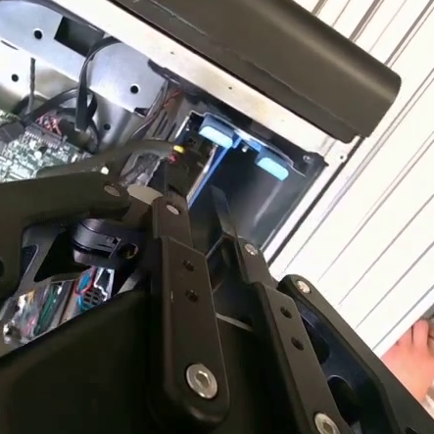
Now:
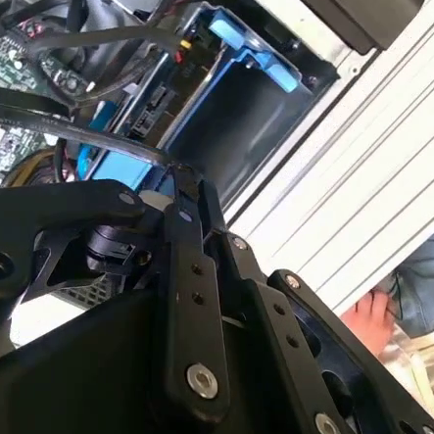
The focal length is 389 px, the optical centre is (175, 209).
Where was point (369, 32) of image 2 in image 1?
[349, 124]
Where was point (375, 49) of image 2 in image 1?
[358, 137]
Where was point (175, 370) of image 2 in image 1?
on the gripper
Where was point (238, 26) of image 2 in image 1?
[226, 127]
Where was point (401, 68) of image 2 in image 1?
[406, 110]
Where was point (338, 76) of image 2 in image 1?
[326, 164]
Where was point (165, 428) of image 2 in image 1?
on the gripper
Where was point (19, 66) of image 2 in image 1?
[39, 154]
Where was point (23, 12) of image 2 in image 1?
[39, 109]
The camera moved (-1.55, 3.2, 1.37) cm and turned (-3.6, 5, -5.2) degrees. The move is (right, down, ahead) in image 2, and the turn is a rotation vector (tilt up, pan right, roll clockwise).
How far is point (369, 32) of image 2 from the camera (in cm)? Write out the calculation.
Same point in image 1: (349, 124)
Lens distortion: small
With the camera's turn undone = (349, 124) rotated by (3.6, -5, 5.2) degrees = (320, 116)
Disparity in y = 116 − 32 = 84 px
Pixels from centre = 116 − 209 = -93 px
Depth = (focal length × move down − pixels from centre × move ahead) ÷ disparity = (389 × 3.2 − (-93) × 1.37) ÷ 84 = (1244.8 − (-127.41)) ÷ 84 = 1372.21 ÷ 84 = 16.3 cm
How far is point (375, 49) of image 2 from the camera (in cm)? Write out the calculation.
Same point in image 1: (358, 137)
Lens distortion: small
With the camera's turn undone = (358, 137) rotated by (3.6, -5, 5.2) degrees = (327, 130)
Disparity in y = 130 − 49 = 81 px
Pixels from centre = 130 − 209 = -79 px
Depth = (focal length × move down − pixels from centre × move ahead) ÷ disparity = (389 × 3.2 − (-79) × 1.37) ÷ 81 = (1244.8 − (-108.23)) ÷ 81 = 1353.03 ÷ 81 = 16.7 cm
